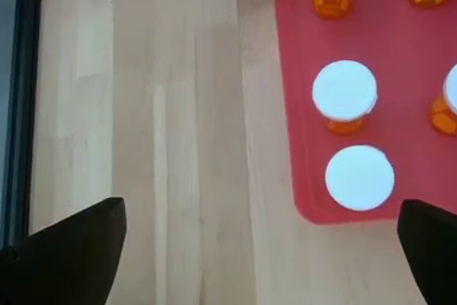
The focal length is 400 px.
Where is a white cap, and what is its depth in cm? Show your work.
Pixel: (360, 172)
Edges: (326, 178), (393, 178)
Span in the image = 393 - 326 = 67 px
Physical span ≈ 4.4 cm
Distance = focal length · physical span / span in the image = 400 · 4.4 / 67 = 26.3 cm
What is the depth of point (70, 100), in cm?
43.4
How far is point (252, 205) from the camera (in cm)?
35.8
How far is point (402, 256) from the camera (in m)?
0.317
